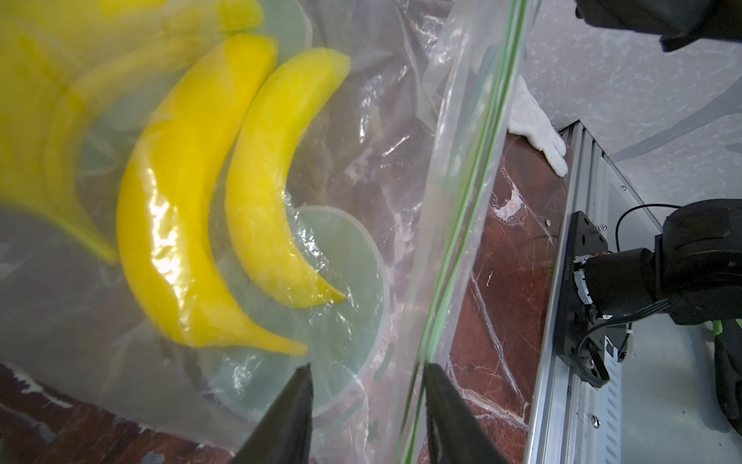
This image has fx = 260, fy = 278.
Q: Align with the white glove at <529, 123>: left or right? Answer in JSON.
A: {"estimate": "right"}
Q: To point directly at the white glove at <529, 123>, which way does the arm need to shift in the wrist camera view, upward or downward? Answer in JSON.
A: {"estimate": "up"}
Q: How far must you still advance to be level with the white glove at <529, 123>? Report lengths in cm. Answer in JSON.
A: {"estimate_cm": 31.4}
